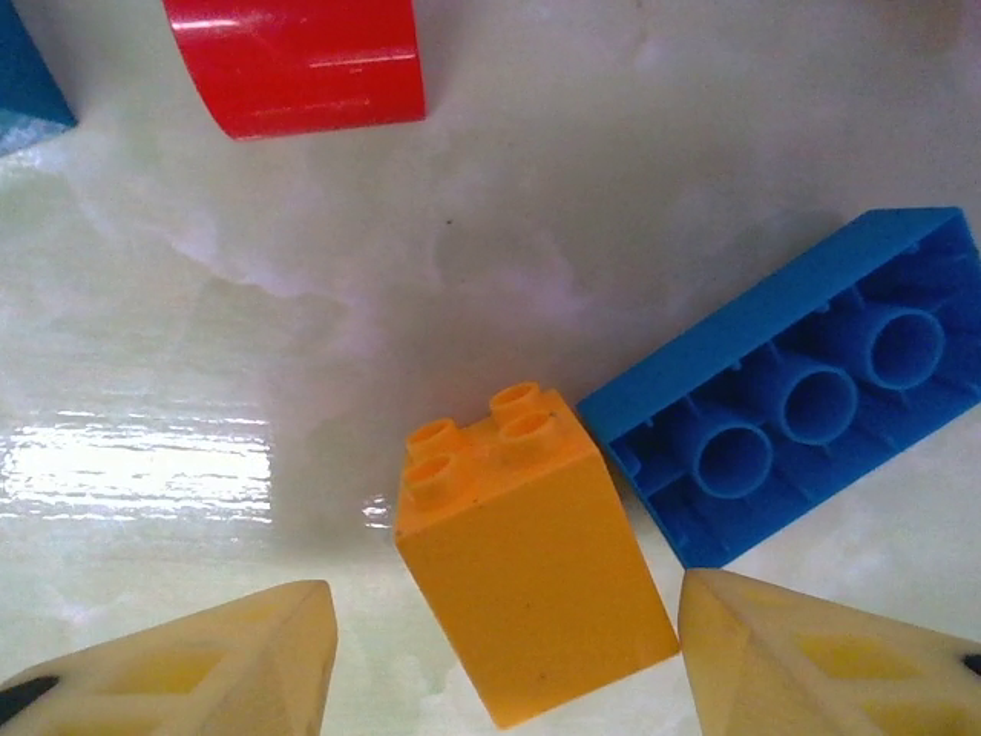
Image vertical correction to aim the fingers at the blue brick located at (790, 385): Up
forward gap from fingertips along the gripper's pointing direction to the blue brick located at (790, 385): 14mm
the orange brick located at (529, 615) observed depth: 88mm
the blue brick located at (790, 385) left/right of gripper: Right
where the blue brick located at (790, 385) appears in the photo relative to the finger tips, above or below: Above
